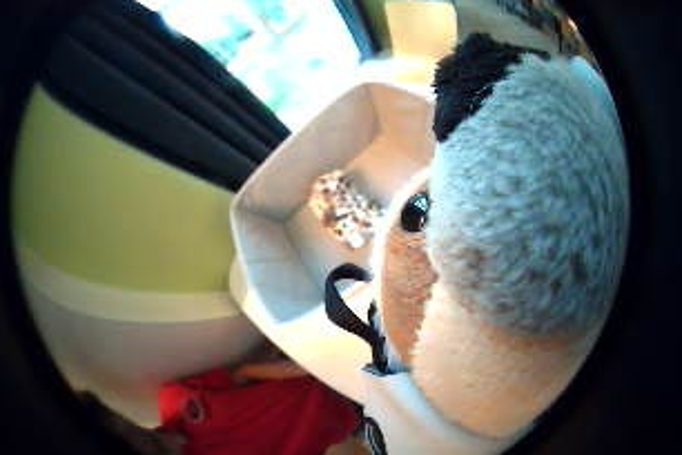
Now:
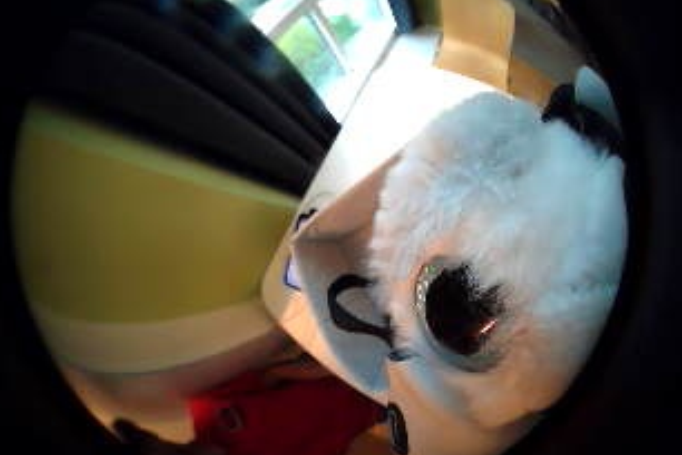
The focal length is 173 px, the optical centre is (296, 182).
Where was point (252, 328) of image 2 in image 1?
[216, 315]
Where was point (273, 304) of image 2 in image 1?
[237, 292]
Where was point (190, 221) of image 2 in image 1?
[167, 205]
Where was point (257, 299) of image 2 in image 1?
[225, 292]
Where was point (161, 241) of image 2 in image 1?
[143, 218]
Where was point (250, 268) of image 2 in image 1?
[217, 260]
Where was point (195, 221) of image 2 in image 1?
[170, 206]
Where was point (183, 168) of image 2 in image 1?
[166, 165]
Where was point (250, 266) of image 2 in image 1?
[217, 257]
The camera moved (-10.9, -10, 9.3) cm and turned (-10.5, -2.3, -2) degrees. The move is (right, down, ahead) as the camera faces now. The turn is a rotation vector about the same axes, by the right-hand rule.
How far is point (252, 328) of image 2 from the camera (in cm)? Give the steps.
Match in image 1: (216, 315)
Lens distortion: too large to triangulate
Depth by eye ≈ 36.8 cm
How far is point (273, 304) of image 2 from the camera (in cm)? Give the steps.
Match in image 1: (237, 292)
Lens distortion: too large to triangulate
Depth by eye ≈ 43.7 cm
